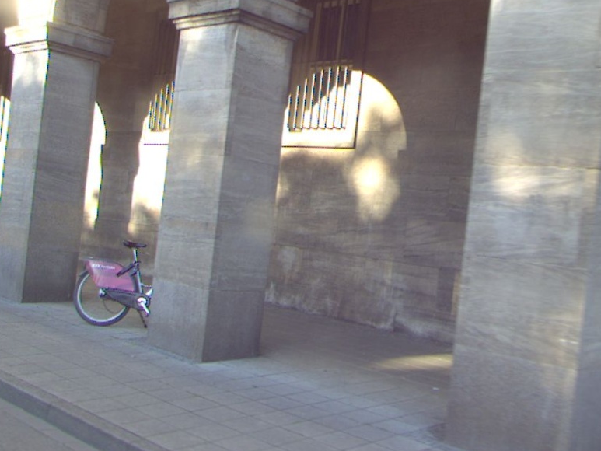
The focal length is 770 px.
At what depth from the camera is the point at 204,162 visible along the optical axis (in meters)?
7.33

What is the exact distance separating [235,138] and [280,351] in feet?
7.26

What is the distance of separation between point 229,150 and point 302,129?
14.0ft

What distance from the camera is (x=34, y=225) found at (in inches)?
383

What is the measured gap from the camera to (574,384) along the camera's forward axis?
459 cm

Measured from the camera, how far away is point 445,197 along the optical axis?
9470 millimetres

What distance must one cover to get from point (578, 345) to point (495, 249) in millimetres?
814

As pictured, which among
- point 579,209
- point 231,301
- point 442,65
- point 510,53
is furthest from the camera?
point 442,65

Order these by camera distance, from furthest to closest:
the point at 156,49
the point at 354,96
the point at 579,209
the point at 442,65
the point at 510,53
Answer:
the point at 156,49, the point at 354,96, the point at 442,65, the point at 510,53, the point at 579,209

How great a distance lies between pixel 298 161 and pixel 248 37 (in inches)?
165

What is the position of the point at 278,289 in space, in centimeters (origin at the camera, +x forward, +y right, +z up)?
(1140, -31, -92)

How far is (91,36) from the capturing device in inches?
390

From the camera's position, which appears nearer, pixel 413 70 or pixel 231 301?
pixel 231 301

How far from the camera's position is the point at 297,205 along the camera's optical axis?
37.1 ft

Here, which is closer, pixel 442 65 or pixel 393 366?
pixel 393 366

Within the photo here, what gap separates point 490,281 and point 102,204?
1132 centimetres

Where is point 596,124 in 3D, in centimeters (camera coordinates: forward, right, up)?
(462, 183, 60)

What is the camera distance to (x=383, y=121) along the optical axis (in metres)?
10.2

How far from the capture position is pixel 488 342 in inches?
197

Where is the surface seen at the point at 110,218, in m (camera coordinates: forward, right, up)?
(14.89, -3.58, 0.13)

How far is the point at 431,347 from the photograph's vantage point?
911cm

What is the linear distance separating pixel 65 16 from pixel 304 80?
357 cm

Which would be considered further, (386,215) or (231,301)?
(386,215)
